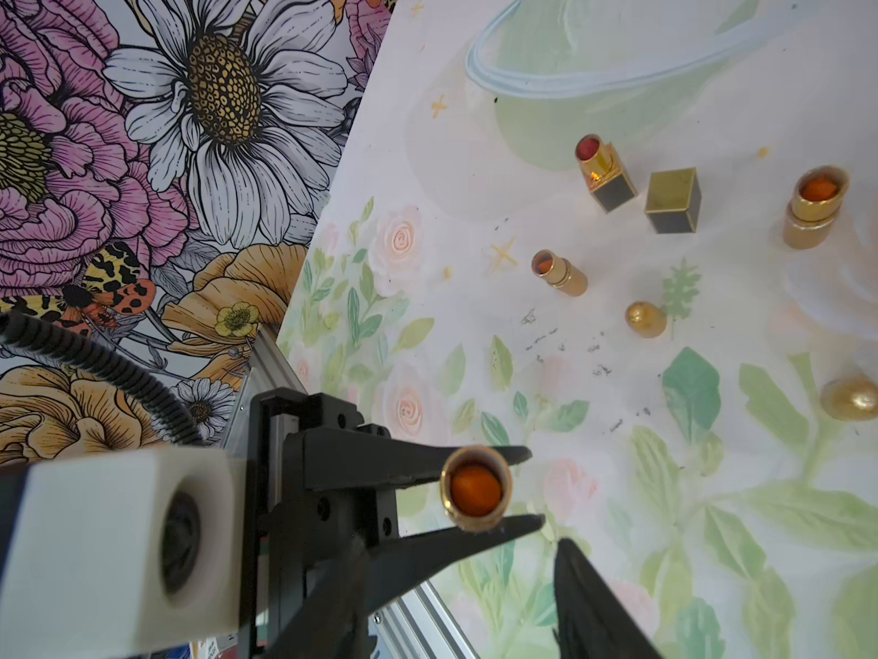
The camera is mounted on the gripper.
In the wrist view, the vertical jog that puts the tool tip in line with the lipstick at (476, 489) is 0.6 centimetres up.
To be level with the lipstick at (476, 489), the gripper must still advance 1.4 centimetres.
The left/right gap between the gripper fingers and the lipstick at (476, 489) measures 0.4 centimetres right.
